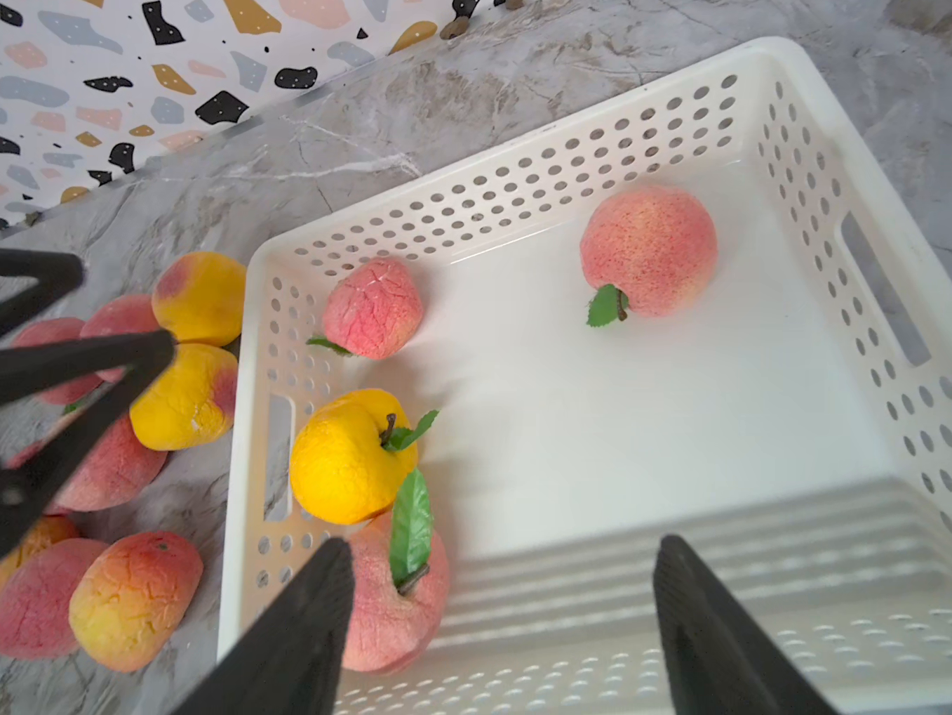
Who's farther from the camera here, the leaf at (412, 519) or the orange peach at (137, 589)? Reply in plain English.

In terms of distance to the camera, between the leaf at (412, 519) and the orange peach at (137, 589) the larger belongs to the orange peach.

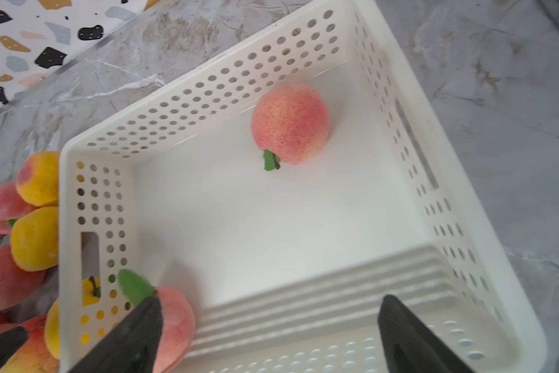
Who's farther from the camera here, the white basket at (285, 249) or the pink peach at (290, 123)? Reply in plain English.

In terms of distance to the camera, between the white basket at (285, 249) and the pink peach at (290, 123) the larger belongs to the white basket.

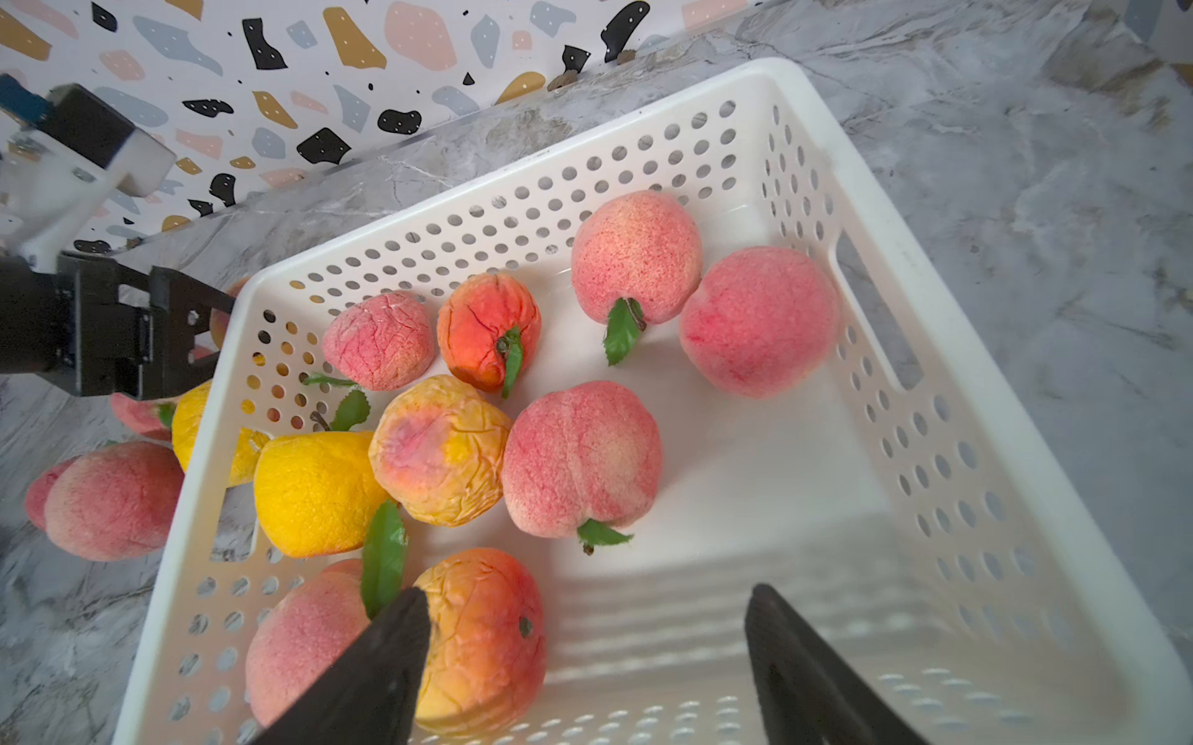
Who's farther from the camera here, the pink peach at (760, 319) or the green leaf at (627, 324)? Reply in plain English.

In terms of distance to the camera, between the pink peach at (760, 319) and the green leaf at (627, 324) the larger belongs to the green leaf.

